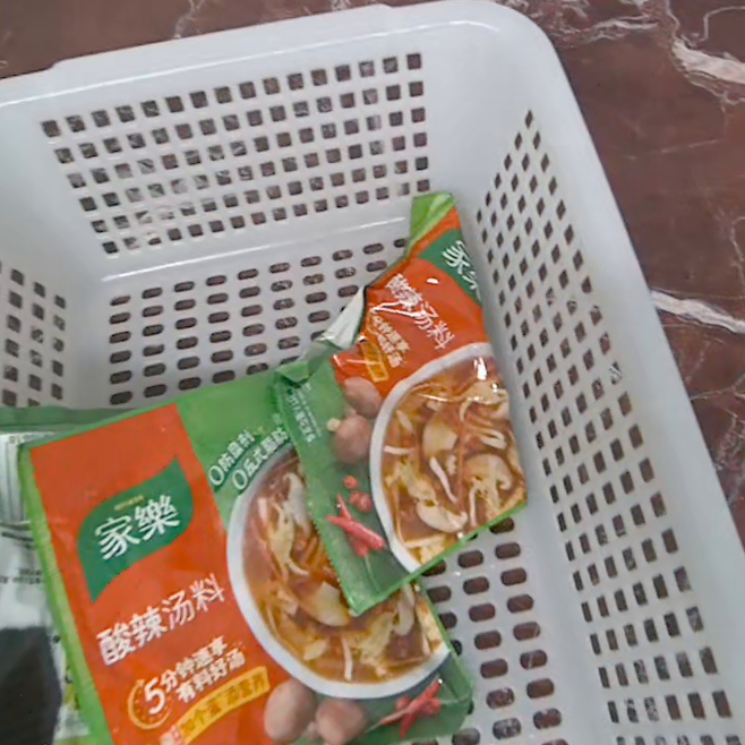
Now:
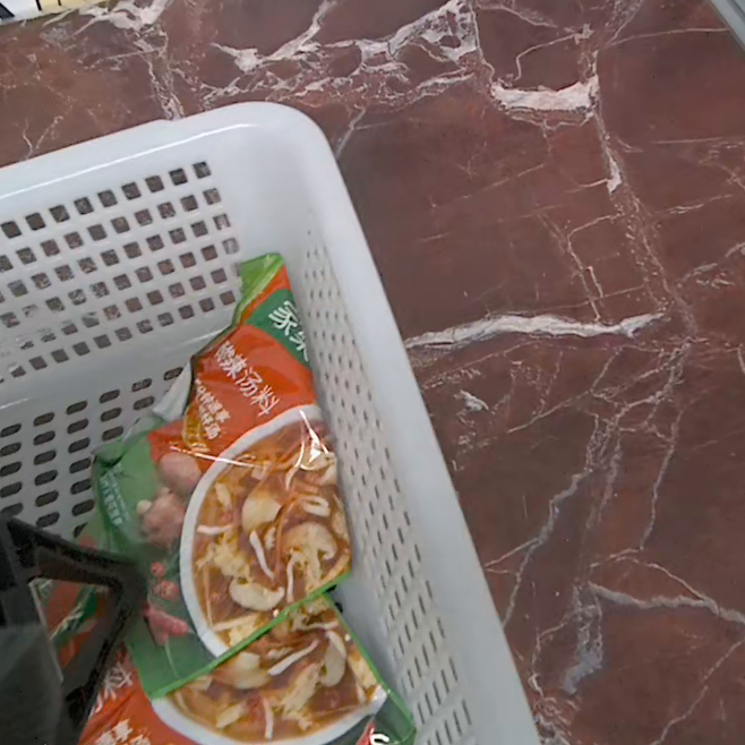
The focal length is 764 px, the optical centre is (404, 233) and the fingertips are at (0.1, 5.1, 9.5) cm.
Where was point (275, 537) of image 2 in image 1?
[456, 464]
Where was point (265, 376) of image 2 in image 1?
[441, 312]
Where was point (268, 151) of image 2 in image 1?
[487, 55]
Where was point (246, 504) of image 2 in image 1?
[425, 430]
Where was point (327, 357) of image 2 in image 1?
[501, 298]
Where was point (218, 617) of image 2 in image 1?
[408, 535]
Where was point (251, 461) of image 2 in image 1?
[429, 391]
